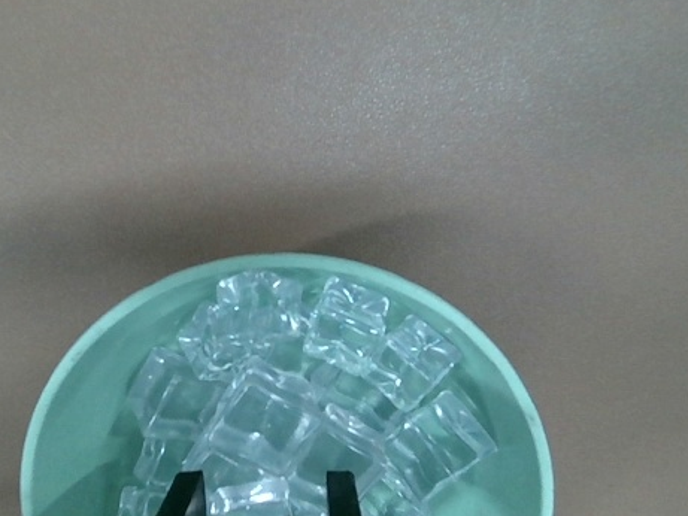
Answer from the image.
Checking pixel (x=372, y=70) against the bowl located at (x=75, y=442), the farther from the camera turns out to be pixel (x=372, y=70).
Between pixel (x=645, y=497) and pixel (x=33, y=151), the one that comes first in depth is pixel (x=33, y=151).
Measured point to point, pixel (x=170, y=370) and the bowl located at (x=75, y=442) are 0.03m apart.
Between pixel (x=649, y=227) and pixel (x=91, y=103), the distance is 0.18m.
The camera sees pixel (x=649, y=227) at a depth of 0.19m.
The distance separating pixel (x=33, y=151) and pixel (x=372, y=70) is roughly 0.11m.
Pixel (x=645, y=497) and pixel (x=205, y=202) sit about 0.18m from each other.
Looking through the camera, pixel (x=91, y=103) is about 0.17m away.
